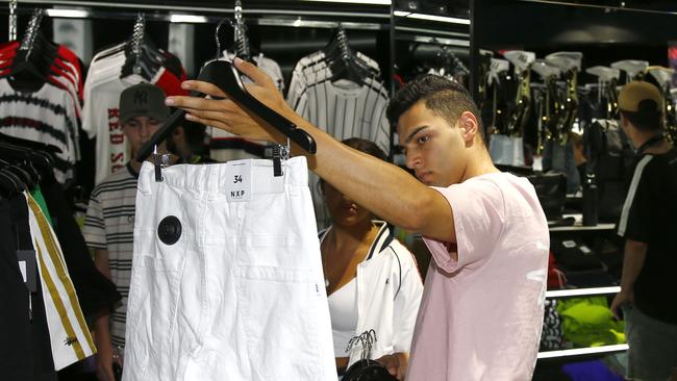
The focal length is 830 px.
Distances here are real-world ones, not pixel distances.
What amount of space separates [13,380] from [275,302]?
0.96 metres

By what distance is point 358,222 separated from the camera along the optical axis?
3.34 m

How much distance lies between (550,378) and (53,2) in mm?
3346

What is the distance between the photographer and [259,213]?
1.64m

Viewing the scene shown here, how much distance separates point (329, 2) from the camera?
16.5ft

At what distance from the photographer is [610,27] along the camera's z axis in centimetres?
389

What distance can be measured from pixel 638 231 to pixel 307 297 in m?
2.71

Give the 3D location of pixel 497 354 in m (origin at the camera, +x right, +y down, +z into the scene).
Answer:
(0.37, 0.38, 1.92)

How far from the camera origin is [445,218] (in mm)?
1701

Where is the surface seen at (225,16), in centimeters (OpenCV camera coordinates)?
(-67, -104, 496)

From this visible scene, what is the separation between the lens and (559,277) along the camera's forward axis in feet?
13.0

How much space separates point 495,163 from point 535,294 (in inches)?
71.0

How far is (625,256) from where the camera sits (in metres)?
3.91

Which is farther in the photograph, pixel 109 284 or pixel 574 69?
pixel 574 69

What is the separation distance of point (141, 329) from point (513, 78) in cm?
246

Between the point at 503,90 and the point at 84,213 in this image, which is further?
the point at 84,213

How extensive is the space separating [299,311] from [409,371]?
61 centimetres

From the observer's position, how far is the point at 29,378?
2.21 m

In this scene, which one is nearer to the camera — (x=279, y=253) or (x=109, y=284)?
(x=279, y=253)

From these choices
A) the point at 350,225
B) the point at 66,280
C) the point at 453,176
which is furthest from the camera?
the point at 350,225

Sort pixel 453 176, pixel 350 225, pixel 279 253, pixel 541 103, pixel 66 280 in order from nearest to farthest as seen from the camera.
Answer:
pixel 279 253 → pixel 453 176 → pixel 66 280 → pixel 350 225 → pixel 541 103

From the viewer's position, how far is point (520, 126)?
3.83 metres

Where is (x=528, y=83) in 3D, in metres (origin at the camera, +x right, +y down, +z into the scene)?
(0.89, -0.50, 3.91)
